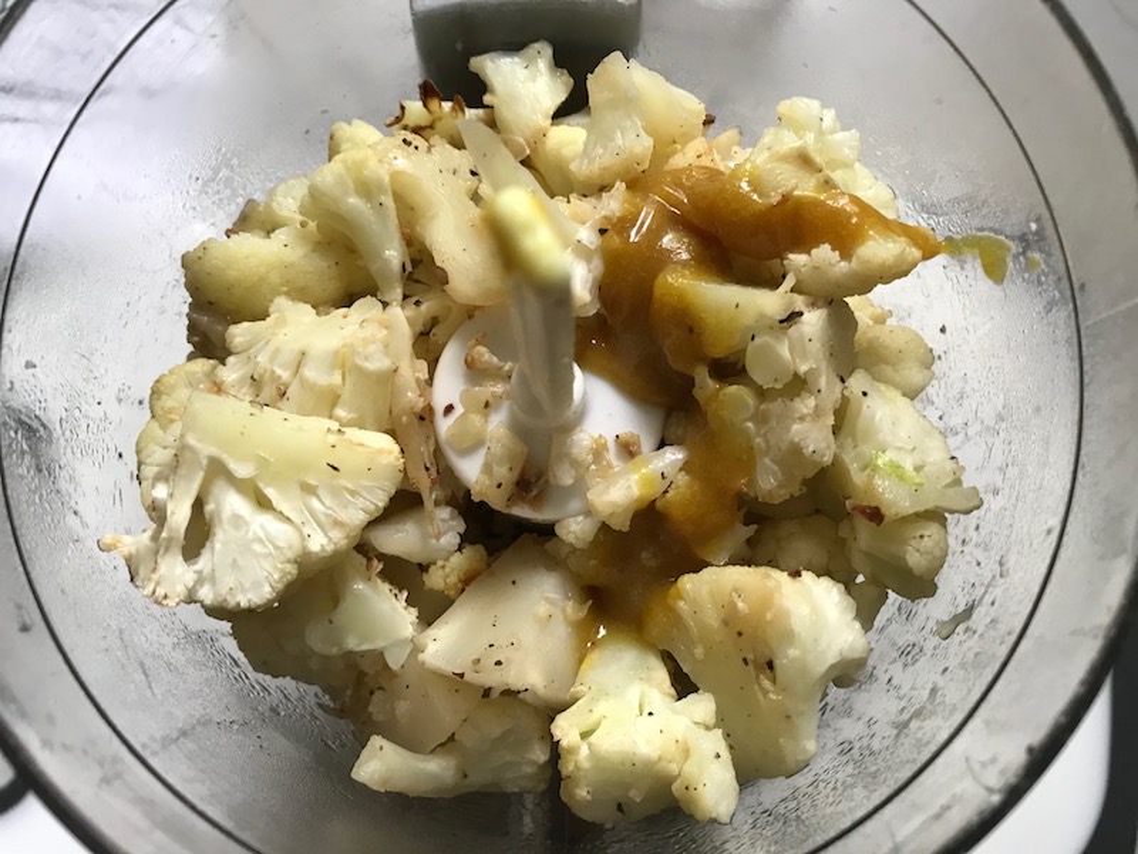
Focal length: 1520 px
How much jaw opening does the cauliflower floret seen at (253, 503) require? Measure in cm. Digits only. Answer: 4.7
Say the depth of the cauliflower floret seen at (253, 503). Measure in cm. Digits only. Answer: 24.5
